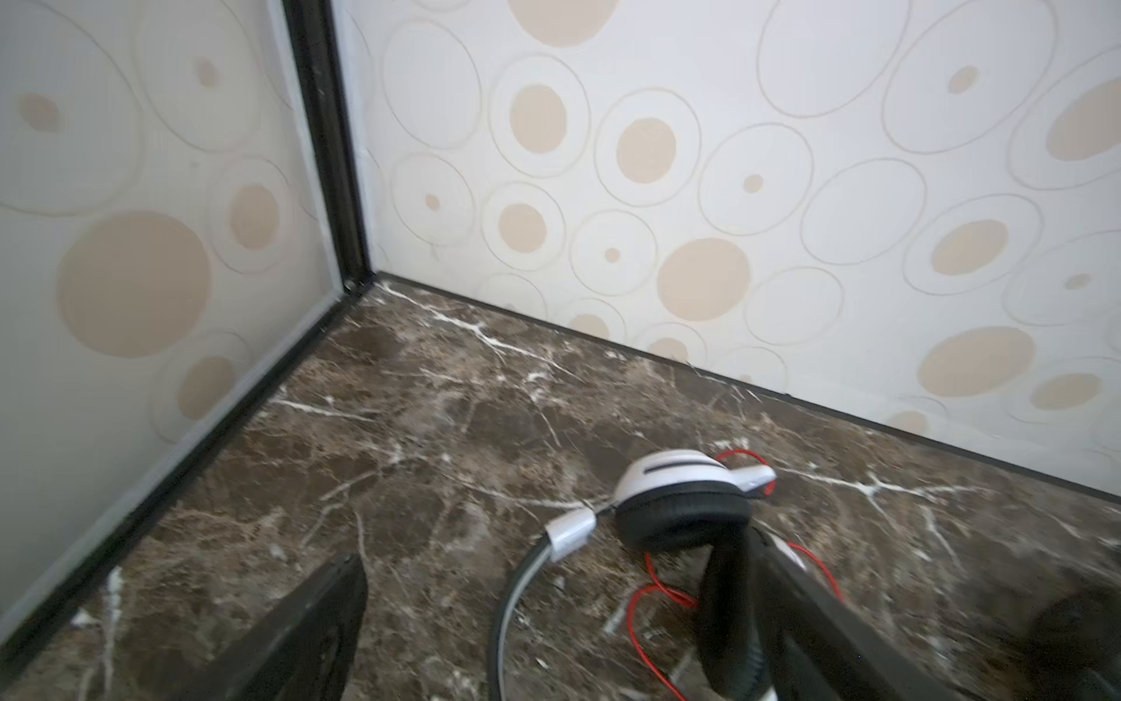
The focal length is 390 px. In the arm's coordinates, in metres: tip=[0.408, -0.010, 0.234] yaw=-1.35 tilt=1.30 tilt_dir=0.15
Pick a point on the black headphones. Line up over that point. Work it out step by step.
Black headphones: pixel (683, 500)
Going straight down, the gripper lands: below the image
Offset right in the image ≈ 0.121 m
Offset up in the image ≈ 0.096 m
Image right, in the arm's axes = (cos(yaw), sin(yaw)) = (cos(-1.35), sin(-1.35)) = (0.219, -0.976)
Image up, in the arm's axes = (-sin(yaw), cos(yaw)) = (0.976, 0.219)
Move = offset right × image right + offset up × image up = 0.121 × (0.219, -0.976) + 0.096 × (0.976, 0.219) = (0.120, -0.097) m
New position = tip + move = (0.408, -0.010) + (0.120, -0.097) = (0.528, -0.107) m
Distance to move = √(0.120² + (-0.097)²) = 0.154 m
Lined up before the move (within 0.02 m)? 0.154 ≥ 0.02, so no
